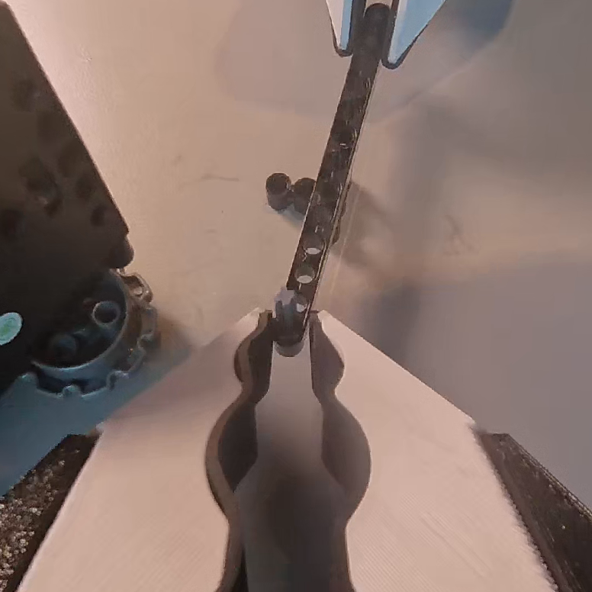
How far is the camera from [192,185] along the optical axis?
0.628ft

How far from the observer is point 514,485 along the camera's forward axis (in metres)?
0.084

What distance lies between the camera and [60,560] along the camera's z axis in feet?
0.234

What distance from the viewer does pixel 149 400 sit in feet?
0.339

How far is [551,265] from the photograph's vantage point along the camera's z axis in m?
0.177

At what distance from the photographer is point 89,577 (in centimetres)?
6.9

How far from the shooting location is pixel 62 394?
15.3 centimetres
